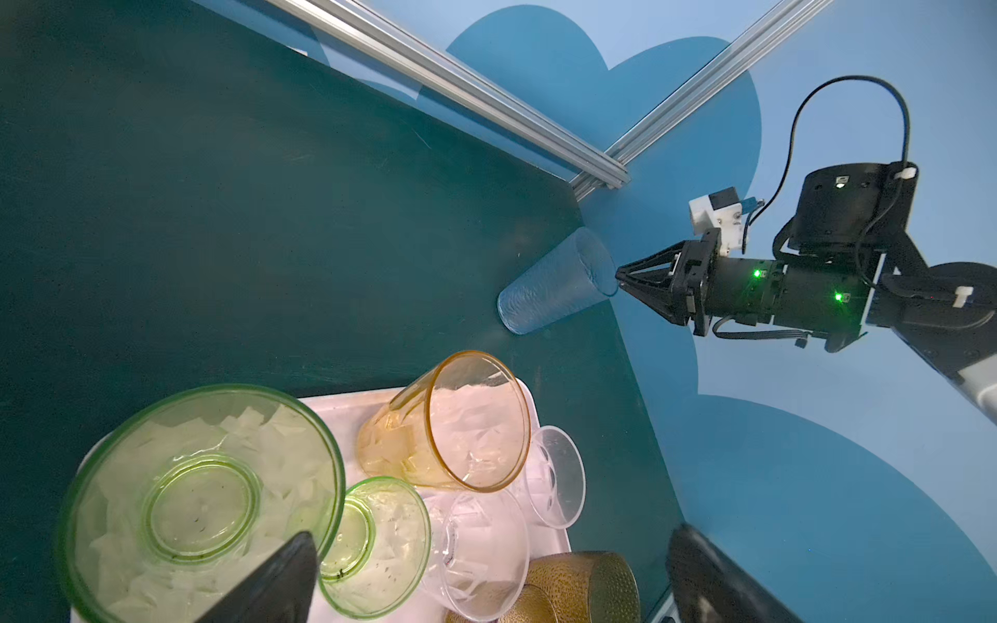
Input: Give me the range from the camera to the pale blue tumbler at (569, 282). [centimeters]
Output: From the viewpoint of this photo, the pale blue tumbler at (569, 282) is 38.0 cm away.
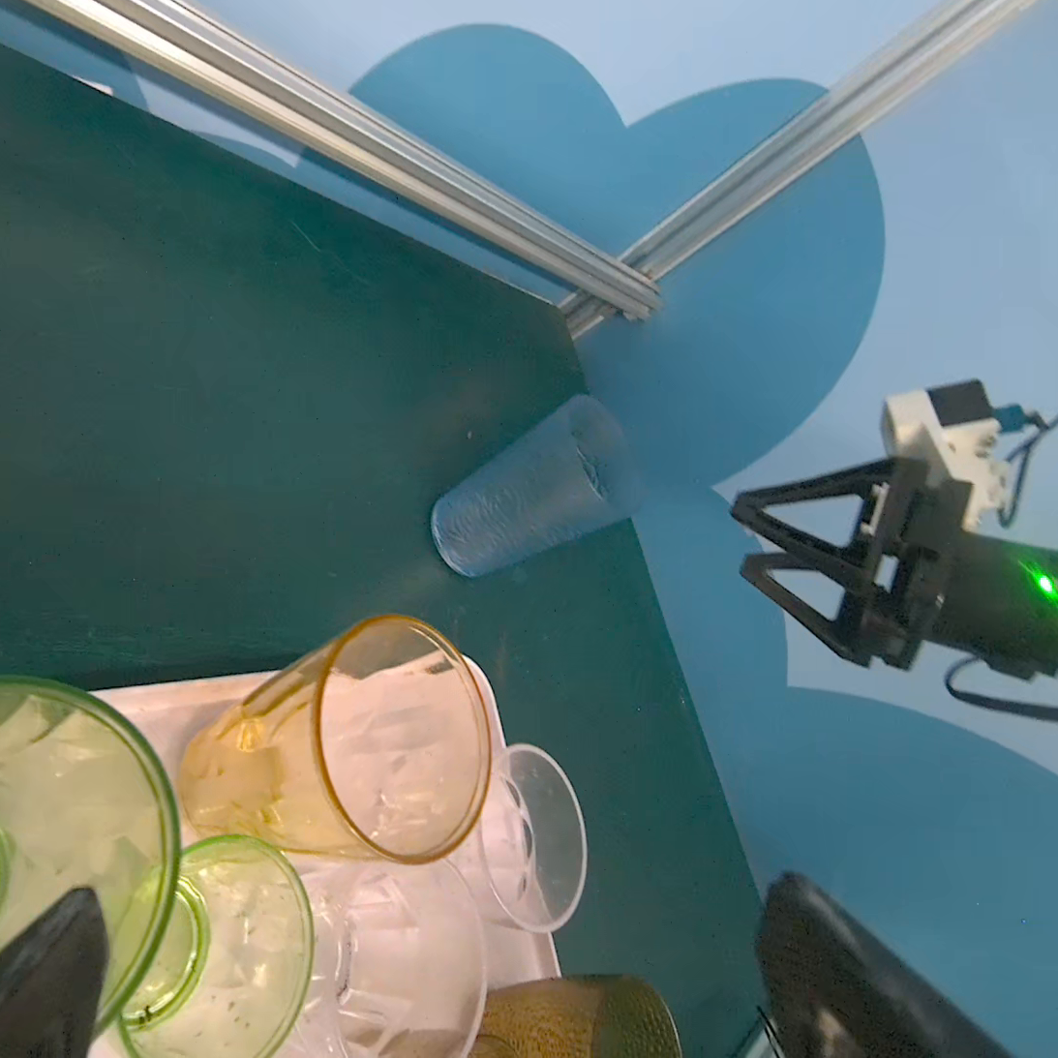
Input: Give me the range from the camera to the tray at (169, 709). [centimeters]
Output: From the viewpoint of this photo, the tray at (169, 709) is 30.8 cm away.
